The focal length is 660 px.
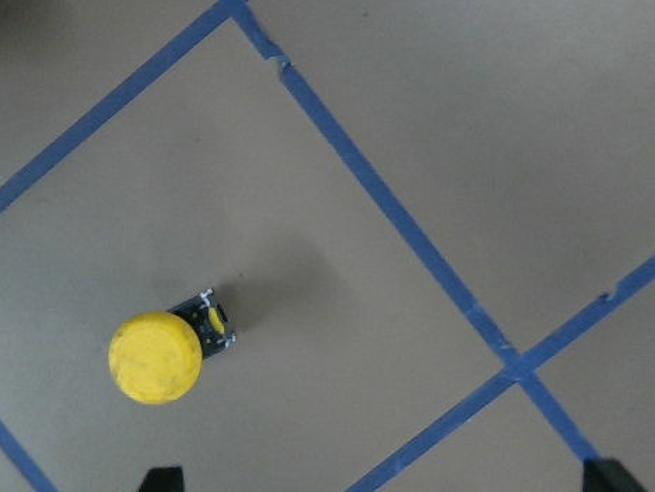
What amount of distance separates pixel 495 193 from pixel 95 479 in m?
0.262

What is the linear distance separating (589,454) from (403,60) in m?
0.225

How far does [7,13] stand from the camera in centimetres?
34.4

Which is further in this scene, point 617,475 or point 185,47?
point 185,47

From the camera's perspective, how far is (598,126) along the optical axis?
33.2cm

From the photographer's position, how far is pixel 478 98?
33.4cm

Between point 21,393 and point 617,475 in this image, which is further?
point 21,393

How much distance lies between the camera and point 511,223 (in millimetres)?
337

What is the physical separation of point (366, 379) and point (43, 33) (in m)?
0.247

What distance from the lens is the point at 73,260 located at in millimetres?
350

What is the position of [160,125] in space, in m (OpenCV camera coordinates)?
(-0.087, -0.063, 0.343)

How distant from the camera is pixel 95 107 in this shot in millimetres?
344

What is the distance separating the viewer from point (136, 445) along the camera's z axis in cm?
35.5

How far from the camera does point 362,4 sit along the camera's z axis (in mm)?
334

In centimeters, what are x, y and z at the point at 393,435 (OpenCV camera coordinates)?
(3.5, 10.0, 34.7)

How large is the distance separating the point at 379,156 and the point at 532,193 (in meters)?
0.080

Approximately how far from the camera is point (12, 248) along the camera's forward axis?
0.352m

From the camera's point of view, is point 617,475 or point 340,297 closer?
point 617,475

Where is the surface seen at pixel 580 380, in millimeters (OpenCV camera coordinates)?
(131, 70, 340)

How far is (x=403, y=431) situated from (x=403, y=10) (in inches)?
8.55

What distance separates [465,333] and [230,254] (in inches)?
5.09
